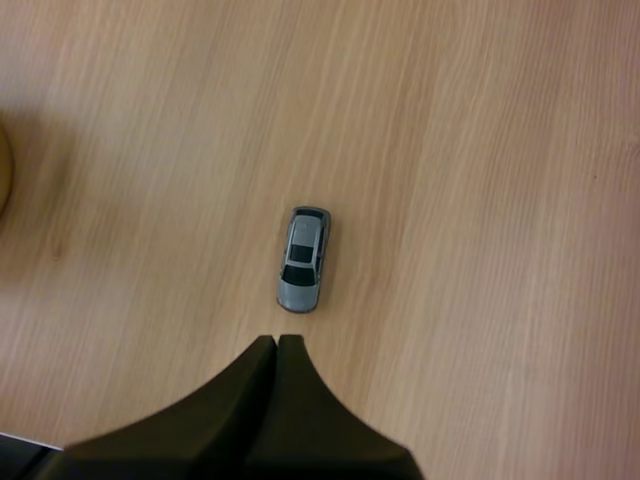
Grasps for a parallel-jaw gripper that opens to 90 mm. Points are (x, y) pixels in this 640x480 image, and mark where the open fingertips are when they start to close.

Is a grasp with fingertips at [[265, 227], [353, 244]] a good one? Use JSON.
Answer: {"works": true}

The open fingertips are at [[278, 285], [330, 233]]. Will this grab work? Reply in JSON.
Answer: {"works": false, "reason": "too_narrow"}

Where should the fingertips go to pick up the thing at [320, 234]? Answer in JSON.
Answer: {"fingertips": [[268, 253], [341, 265]]}

